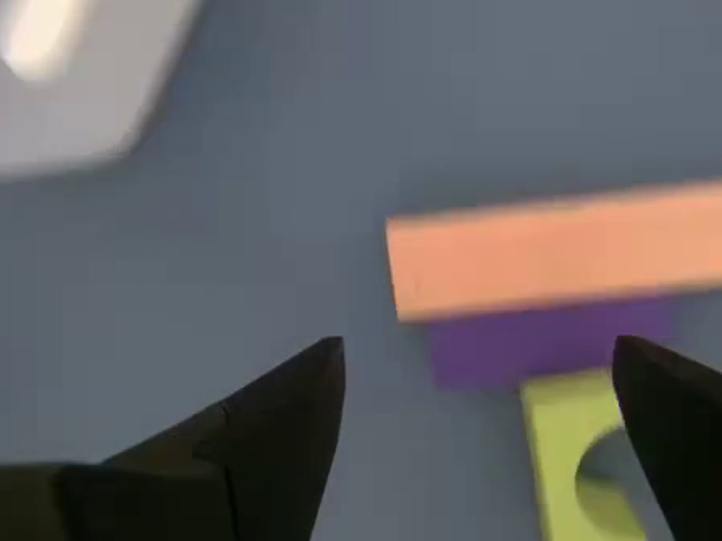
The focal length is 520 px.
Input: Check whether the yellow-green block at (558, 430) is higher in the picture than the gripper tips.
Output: no
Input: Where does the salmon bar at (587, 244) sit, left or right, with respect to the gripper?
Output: right
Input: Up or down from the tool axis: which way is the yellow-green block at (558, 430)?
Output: down
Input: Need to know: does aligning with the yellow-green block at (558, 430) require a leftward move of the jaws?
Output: no
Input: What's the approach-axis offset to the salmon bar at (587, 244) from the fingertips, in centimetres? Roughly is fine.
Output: approximately 6 centimetres
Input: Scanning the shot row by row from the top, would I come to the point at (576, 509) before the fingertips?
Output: no
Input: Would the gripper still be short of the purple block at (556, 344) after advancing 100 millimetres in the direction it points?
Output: no
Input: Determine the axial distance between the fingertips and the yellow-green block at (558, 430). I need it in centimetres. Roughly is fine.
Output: approximately 4 centimetres
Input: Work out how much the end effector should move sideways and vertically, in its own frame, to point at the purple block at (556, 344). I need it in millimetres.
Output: 34 millimetres right, then 32 millimetres down
